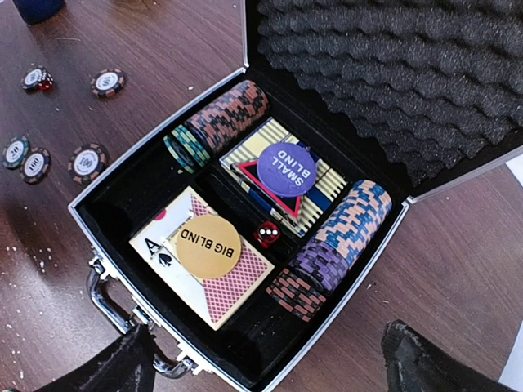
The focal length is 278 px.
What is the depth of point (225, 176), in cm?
22.8
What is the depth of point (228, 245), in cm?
19.5
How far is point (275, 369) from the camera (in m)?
0.17
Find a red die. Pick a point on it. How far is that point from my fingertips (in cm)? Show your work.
Where the fingertips would meet: pixel (270, 342), depth ≈ 9.2 cm
Red die: pixel (267, 234), depth ≈ 21.2 cm
Ahead = object depth - fingertip depth = 21.2 - 9.2 = 12.0 cm
Right of the fingertips ≈ -0.1 cm
Down from the fingertips ≈ -2.4 cm
Straight-line distance = √(ahead² + right² + down²) = √(12.0² + (-0.1)² + (-2.4)²) = 12.2 cm
